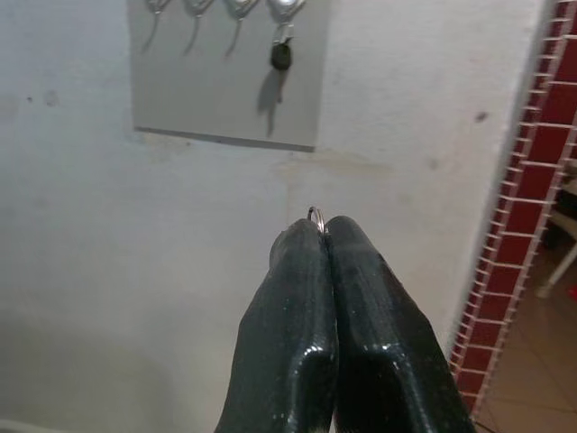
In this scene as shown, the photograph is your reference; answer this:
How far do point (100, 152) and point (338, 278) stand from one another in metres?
0.626

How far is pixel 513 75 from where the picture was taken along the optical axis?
49.3 centimetres

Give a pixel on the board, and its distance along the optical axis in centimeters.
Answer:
[225,81], 52.3 centimeters

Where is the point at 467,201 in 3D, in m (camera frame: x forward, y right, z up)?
(0.554, 0.269, 0.015)

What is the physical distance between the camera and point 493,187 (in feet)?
1.761

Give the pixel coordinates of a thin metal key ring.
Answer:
(315, 214)

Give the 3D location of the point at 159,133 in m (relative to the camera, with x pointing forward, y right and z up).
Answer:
(0.568, -0.204, 0.122)

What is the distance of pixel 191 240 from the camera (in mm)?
626

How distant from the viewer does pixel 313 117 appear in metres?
0.530

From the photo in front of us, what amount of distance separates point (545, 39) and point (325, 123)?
0.294m

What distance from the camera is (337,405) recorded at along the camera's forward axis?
0.200 feet

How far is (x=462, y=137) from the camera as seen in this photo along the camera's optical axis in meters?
0.526

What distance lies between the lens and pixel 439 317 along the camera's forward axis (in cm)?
61.8

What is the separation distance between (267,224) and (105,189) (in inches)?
11.09

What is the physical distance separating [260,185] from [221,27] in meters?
0.229

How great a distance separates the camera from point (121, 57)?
535mm
